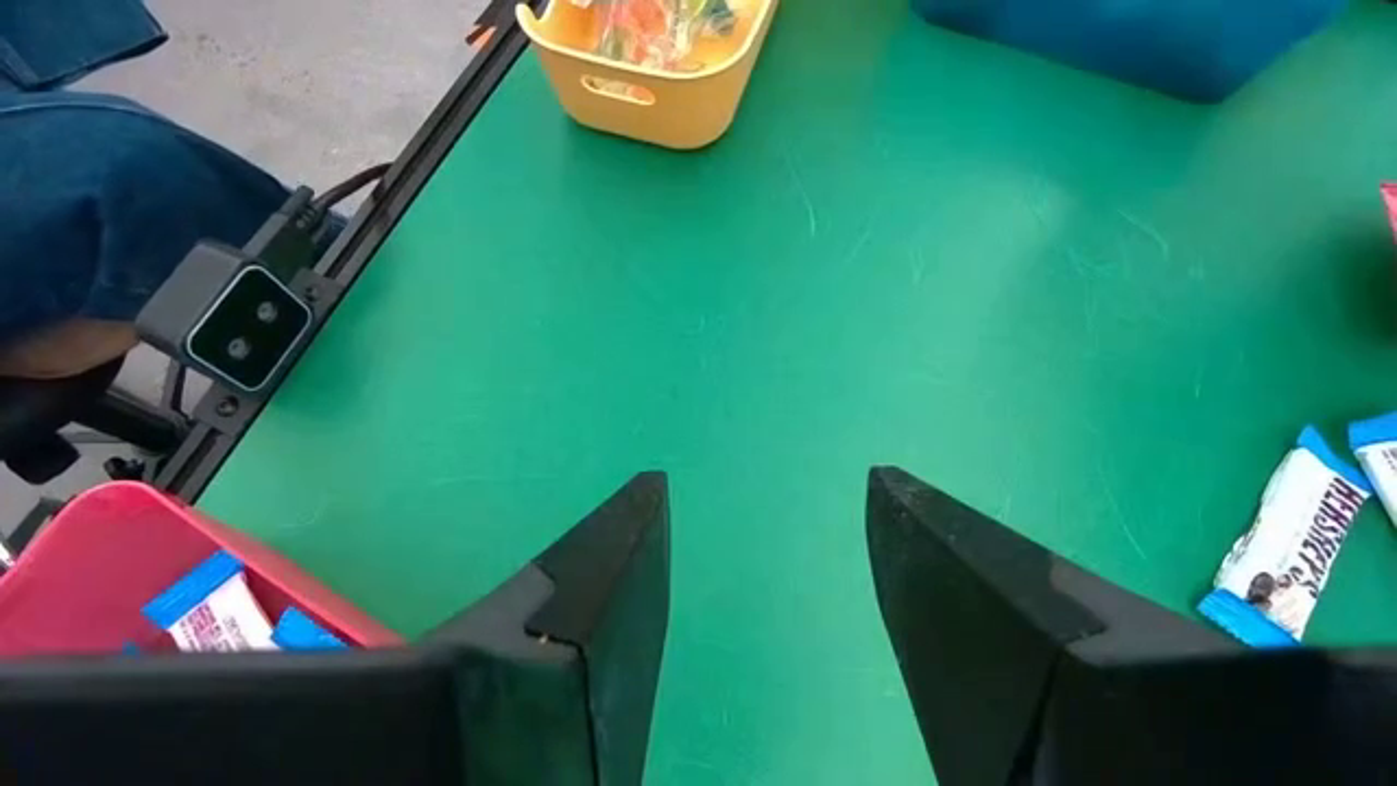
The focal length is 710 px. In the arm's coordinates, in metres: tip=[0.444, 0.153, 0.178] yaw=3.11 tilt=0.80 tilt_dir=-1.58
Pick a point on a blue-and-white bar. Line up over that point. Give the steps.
Blue-and-white bar: pixel (1288, 536)
Going straight down, the gripper lands at: (735, 636)
Gap right in the picture ≈ 0.209 m
Gap up in the picture ≈ 0.034 m
Picture right, in the arm's axes = (cos(yaw), sin(yaw)) = (cos(3.11), sin(3.11)) = (-1.000, 0.032)
Picture up, in the arm's axes = (-sin(yaw), cos(yaw)) = (-0.032, -1.000)
Move = gap right · picture right + gap up · picture up = 0.209 · (-1.000, 0.032) + 0.034 · (-0.032, -1.000) = (-0.210, -0.027) m
Target = tip + move = (0.444, 0.153) + (-0.210, -0.027) = (0.234, 0.126) m
Distance to move = √((-0.210)² + (-0.027)²) = 0.212 m
Lined up before moving (within 0.02 m)? 0.212 ≥ 0.02, so no
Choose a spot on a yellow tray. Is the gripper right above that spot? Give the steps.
Yellow tray: pixel (653, 64)
Going straight down, the gripper lands at: (735, 636)
Gap right in the picture ≈ -0.033 m
Gap up in the picture ≈ 0.237 m
Picture right, in the arm's axes = (cos(yaw), sin(yaw)) = (cos(3.11), sin(3.11)) = (-1.000, 0.032)
Picture up, in the arm's axes = (-sin(yaw), cos(yaw)) = (-0.032, -1.000)
Move = gap right · picture right + gap up · picture up = -0.033 · (-1.000, 0.032) + 0.237 · (-0.032, -1.000) = (0.025, -0.238) m
Target = tip + move = (0.444, 0.153) + (0.025, -0.238) = (0.469, -0.085) m
Distance to move = √(0.025² + (-0.238)²) = 0.239 m
Lined up (within 0.02 m)? 0.239 ≥ 0.02, so no
